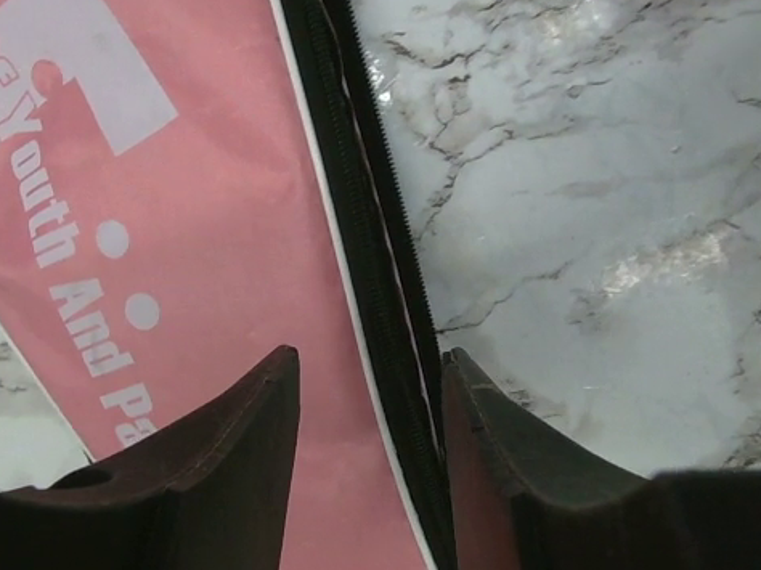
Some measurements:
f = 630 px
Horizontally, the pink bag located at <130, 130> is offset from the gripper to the left.
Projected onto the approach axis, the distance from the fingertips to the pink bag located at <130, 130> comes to 7.4 centimetres.
